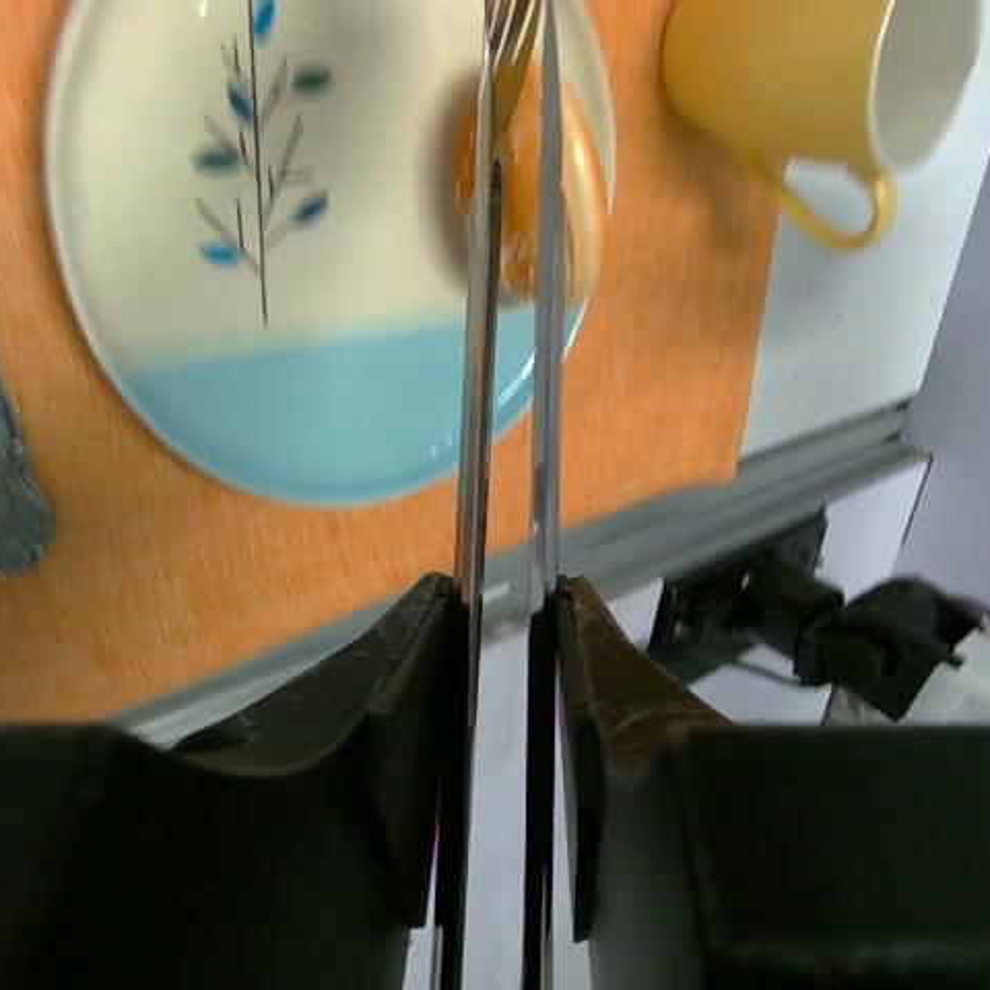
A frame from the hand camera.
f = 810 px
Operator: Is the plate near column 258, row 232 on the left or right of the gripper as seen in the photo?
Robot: Hmm, left.
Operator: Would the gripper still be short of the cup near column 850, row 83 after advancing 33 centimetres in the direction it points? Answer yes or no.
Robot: no
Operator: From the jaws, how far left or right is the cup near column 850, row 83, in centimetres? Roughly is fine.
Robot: Approximately 11 centimetres to the right.
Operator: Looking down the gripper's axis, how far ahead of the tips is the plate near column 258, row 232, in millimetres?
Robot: Around 137 millimetres forward.
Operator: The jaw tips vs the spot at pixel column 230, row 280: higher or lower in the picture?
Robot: The jaw tips are lower in the picture.
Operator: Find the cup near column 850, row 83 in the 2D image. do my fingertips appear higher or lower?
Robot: The fingertips are lower in the 2D image.
